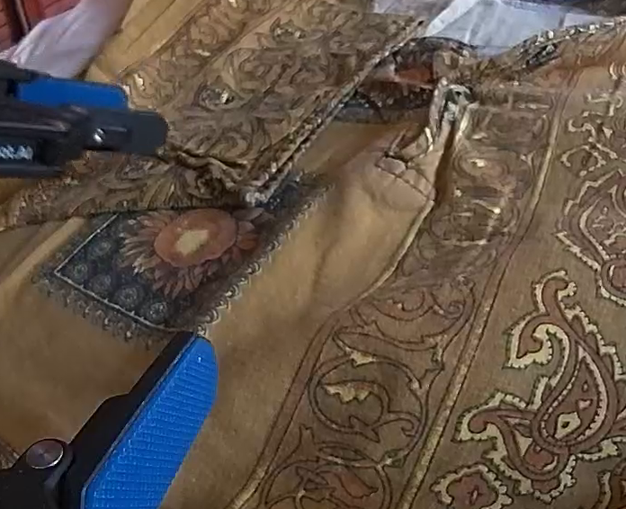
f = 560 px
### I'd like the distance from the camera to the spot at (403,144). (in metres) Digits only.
0.206

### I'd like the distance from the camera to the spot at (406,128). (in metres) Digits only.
0.217

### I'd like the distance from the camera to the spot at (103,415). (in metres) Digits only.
0.088

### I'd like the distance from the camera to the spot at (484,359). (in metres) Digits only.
0.142

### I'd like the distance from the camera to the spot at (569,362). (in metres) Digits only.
0.138

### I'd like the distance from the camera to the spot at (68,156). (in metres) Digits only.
0.173

